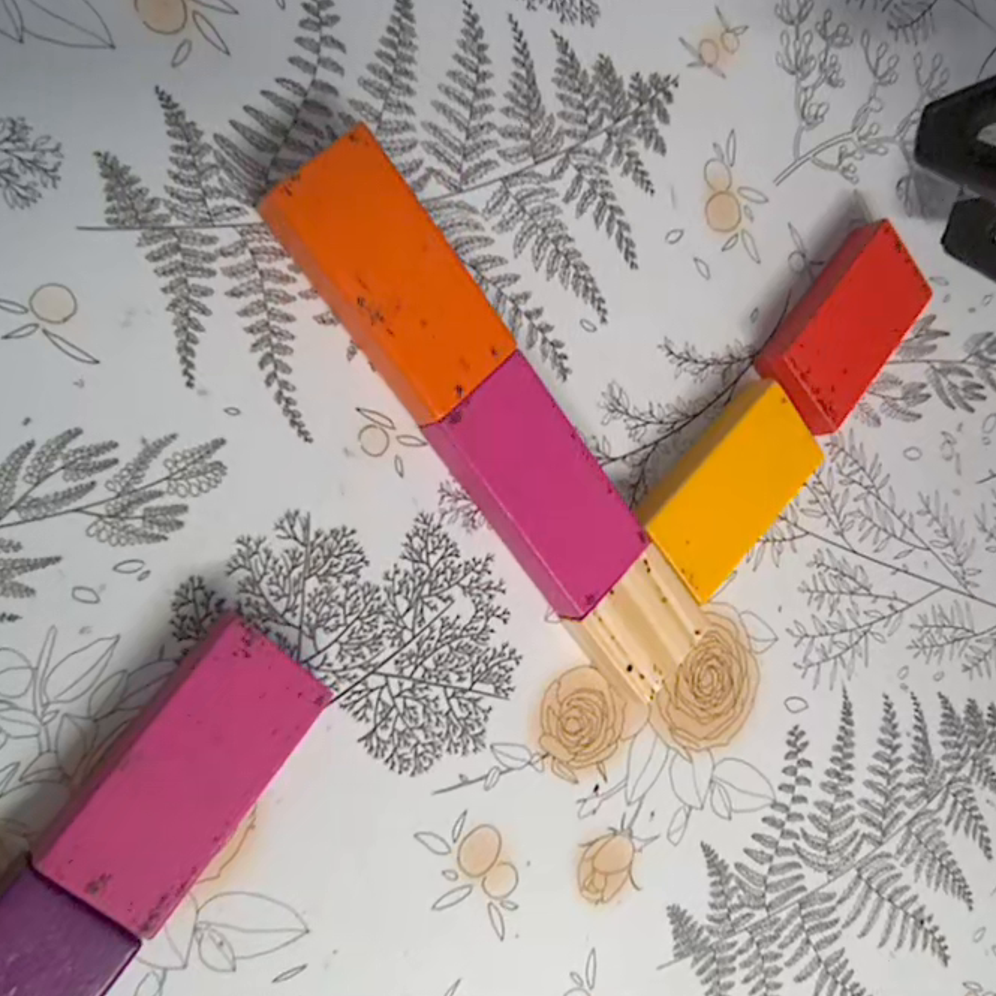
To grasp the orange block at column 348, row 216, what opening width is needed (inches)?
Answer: 1.2 inches.
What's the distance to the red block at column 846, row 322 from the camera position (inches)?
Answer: 12.1 inches.
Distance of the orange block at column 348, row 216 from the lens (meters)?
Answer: 0.231 meters.
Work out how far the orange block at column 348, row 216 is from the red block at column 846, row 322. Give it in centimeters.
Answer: 15.3 centimeters.
